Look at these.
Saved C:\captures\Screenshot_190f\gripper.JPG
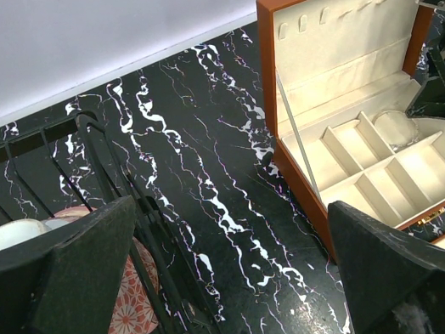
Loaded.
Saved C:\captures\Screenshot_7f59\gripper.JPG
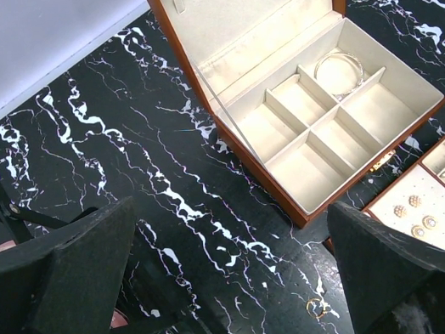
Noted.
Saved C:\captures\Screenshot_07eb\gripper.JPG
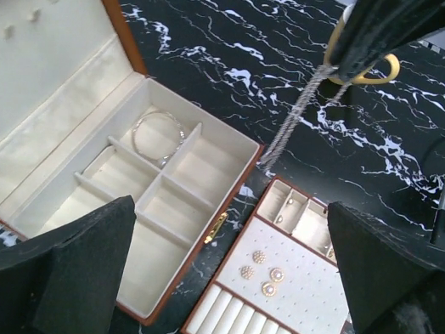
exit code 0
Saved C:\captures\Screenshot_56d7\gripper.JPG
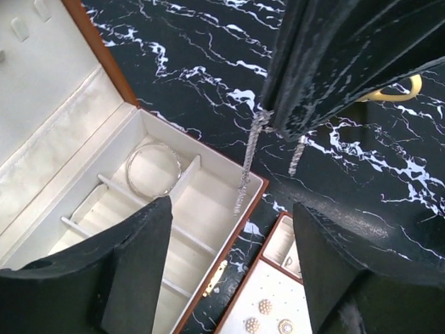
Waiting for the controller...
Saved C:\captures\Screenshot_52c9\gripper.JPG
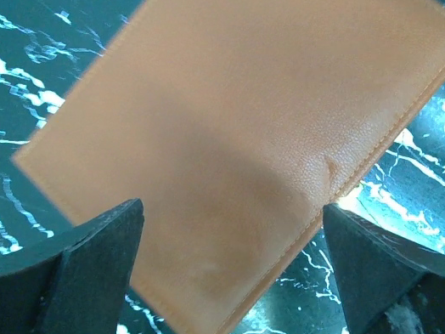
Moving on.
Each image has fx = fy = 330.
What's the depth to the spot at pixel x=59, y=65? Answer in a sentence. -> In camera coordinates, the spot at pixel x=59, y=65 has a depth of 321 millimetres.
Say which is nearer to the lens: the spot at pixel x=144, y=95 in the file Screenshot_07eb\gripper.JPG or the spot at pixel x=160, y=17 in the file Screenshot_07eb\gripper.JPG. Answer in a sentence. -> Of the spot at pixel x=144, y=95 in the file Screenshot_07eb\gripper.JPG and the spot at pixel x=160, y=17 in the file Screenshot_07eb\gripper.JPG, the lower depth value goes to the spot at pixel x=144, y=95 in the file Screenshot_07eb\gripper.JPG.
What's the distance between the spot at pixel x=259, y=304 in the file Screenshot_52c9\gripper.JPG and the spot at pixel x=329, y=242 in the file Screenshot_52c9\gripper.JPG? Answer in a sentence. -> The real-world distance between the spot at pixel x=259, y=304 in the file Screenshot_52c9\gripper.JPG and the spot at pixel x=329, y=242 in the file Screenshot_52c9\gripper.JPG is approximately 143 millimetres.
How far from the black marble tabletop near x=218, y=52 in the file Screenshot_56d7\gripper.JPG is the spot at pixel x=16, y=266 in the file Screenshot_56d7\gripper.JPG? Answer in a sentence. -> In the real scene, the spot at pixel x=16, y=266 in the file Screenshot_56d7\gripper.JPG and the black marble tabletop near x=218, y=52 in the file Screenshot_56d7\gripper.JPG are separated by 372 millimetres, point to point.
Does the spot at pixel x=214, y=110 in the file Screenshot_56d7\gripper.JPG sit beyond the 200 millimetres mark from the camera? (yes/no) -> yes
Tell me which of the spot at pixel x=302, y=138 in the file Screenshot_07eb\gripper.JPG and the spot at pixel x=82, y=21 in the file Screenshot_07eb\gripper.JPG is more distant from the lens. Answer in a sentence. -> Comparing how far the spot at pixel x=302, y=138 in the file Screenshot_07eb\gripper.JPG and the spot at pixel x=82, y=21 in the file Screenshot_07eb\gripper.JPG are from the camera, the farther is the spot at pixel x=302, y=138 in the file Screenshot_07eb\gripper.JPG.
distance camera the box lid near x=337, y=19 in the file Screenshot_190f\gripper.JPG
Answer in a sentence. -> Looking through the camera, the box lid near x=337, y=19 in the file Screenshot_190f\gripper.JPG is about 361 millimetres away.
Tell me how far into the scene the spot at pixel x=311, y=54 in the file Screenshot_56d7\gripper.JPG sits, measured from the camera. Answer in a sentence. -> The depth at the spot at pixel x=311, y=54 in the file Screenshot_56d7\gripper.JPG is 84 millimetres.
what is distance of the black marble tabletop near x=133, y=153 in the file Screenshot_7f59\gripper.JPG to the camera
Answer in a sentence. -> Along the camera's viewing axis, the black marble tabletop near x=133, y=153 in the file Screenshot_7f59\gripper.JPG is 474 millimetres out.
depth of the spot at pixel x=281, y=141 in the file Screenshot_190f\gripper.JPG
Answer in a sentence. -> The depth of the spot at pixel x=281, y=141 in the file Screenshot_190f\gripper.JPG is 429 millimetres.
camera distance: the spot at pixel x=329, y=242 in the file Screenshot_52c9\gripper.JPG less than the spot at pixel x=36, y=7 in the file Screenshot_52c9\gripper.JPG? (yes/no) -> yes
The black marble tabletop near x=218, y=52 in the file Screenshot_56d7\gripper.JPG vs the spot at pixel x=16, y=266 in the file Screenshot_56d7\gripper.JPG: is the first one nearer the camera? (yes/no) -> no
